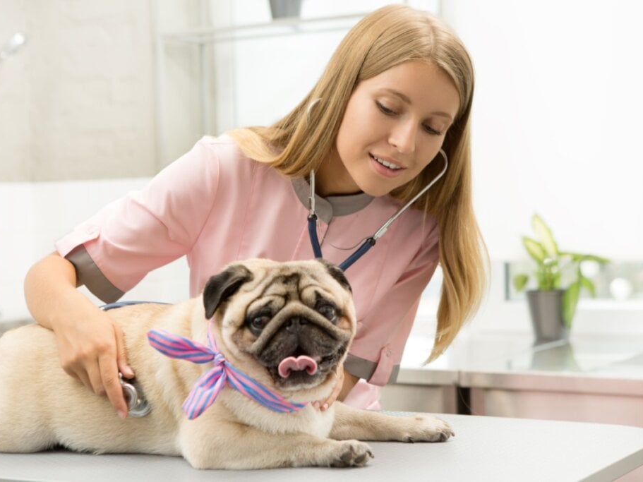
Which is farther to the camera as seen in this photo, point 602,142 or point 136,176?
point 136,176

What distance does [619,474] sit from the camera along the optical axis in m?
1.17

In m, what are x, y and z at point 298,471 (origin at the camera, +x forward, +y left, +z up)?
(1.12, 0.03, -0.27)

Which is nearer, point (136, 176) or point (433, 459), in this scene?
point (433, 459)

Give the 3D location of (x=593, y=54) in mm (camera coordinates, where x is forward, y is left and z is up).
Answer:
(2850, -800, 547)

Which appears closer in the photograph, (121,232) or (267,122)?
(121,232)

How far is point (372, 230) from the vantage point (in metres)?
1.61

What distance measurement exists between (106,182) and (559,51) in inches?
64.1

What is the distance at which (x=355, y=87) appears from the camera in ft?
4.89

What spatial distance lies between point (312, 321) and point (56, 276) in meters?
0.47

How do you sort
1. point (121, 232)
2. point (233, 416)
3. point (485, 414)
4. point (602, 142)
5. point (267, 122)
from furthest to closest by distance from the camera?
point (267, 122) > point (602, 142) > point (485, 414) > point (121, 232) > point (233, 416)

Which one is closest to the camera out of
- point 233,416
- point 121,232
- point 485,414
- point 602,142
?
point 233,416

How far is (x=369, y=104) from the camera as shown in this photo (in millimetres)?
1429

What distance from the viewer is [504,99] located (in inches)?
117

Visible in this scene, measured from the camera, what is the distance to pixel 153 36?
3419 millimetres

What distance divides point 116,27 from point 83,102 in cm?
30

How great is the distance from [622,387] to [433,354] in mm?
796

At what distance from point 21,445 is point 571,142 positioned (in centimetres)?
206

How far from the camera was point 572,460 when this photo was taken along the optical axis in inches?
46.0

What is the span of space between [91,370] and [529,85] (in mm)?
2057

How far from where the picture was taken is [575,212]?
287 centimetres

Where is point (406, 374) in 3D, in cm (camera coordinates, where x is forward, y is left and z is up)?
(245, -21, -34)

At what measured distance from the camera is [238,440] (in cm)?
115
